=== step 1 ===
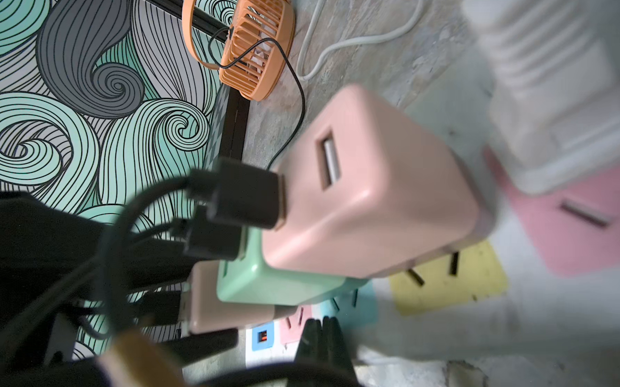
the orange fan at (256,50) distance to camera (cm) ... 32
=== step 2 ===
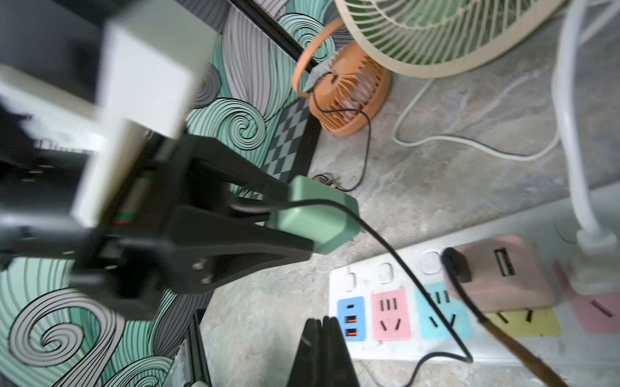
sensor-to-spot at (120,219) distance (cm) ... 12
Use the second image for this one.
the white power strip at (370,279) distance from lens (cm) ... 22
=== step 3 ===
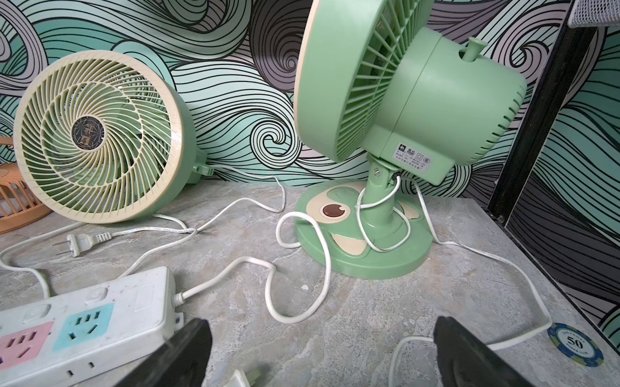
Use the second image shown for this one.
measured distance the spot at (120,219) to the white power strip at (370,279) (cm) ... 20
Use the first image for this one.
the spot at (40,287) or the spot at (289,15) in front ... spot at (40,287)
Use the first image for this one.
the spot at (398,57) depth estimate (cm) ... 15
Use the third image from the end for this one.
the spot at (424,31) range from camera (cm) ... 13
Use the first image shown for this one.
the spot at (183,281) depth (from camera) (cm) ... 12
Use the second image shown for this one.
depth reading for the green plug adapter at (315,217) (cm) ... 14
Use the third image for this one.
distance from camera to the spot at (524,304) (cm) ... 27
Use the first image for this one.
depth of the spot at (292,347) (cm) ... 15
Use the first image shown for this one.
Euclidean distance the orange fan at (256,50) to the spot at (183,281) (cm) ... 30
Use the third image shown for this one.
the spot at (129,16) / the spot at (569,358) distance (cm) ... 76
